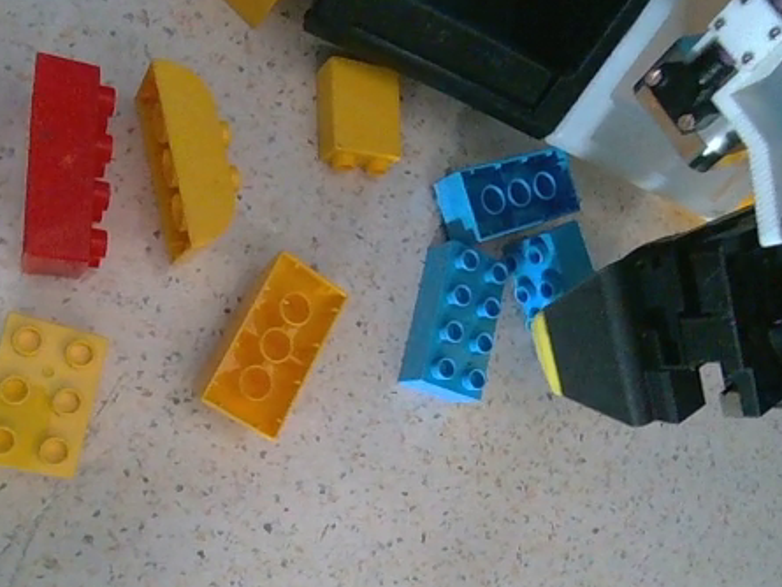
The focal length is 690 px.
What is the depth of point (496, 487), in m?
0.320
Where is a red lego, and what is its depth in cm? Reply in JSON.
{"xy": [69, 160], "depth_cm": 21.2}
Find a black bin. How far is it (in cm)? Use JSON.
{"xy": [482, 28], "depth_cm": 27.0}
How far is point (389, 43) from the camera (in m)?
0.264
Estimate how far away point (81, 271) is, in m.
0.227
